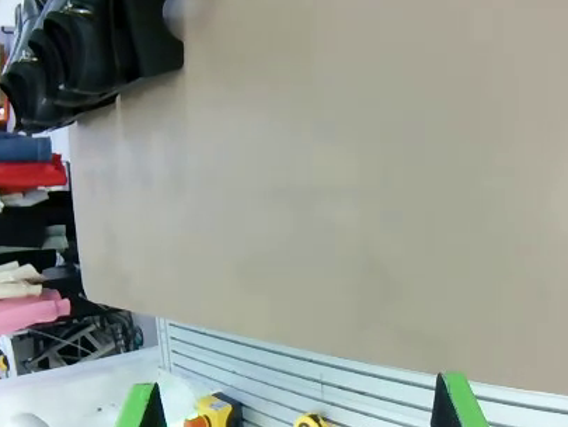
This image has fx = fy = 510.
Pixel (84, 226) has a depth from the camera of 102.9 cm.
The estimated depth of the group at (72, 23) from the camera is 62.1 cm.
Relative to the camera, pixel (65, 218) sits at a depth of 191.7 cm.
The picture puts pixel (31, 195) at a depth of 184.9 cm.
